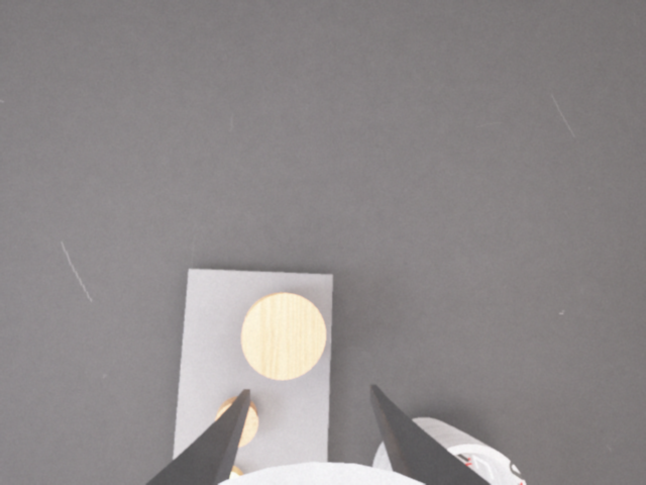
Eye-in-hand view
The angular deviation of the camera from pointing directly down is 13 deg.
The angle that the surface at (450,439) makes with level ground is 87 deg.
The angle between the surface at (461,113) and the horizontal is 0 deg.
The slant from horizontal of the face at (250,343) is 0 deg.
